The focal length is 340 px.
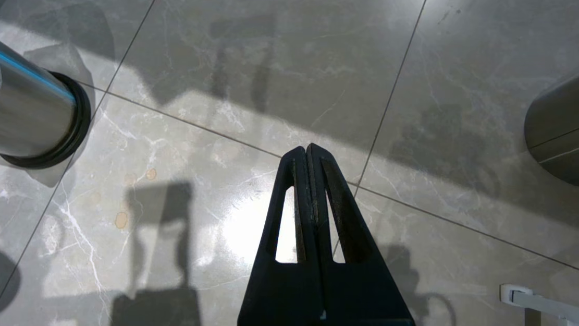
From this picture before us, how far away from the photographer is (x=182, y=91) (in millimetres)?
733

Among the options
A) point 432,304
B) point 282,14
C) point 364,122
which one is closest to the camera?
point 432,304

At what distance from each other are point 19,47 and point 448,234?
102.6 cm

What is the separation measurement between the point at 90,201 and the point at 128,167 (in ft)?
0.352

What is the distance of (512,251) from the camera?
62.3 centimetres

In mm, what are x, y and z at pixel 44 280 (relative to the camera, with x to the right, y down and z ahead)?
(-501, 240, 659)

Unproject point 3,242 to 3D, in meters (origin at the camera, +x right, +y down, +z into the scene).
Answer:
(-0.605, 0.167, 0.681)

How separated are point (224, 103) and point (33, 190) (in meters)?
0.454

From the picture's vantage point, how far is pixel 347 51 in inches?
28.81

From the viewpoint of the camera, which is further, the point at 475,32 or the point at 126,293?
the point at 475,32

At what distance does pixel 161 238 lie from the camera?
2.180 ft

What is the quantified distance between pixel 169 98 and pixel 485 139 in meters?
0.662

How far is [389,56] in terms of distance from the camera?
0.724m

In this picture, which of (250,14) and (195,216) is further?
(250,14)

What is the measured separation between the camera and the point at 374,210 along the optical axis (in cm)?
65.0

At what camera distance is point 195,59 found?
0.747m

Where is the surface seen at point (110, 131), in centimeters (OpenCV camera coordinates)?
(-39.1, -6.8, 72.1)

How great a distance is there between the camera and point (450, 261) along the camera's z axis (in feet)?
2.044

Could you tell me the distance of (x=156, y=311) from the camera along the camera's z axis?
633 mm

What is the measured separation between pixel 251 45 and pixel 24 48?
1.779ft

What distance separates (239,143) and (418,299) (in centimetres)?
45.5

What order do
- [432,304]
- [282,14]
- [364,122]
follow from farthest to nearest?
[282,14] > [364,122] > [432,304]

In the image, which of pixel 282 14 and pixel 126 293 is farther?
pixel 282 14
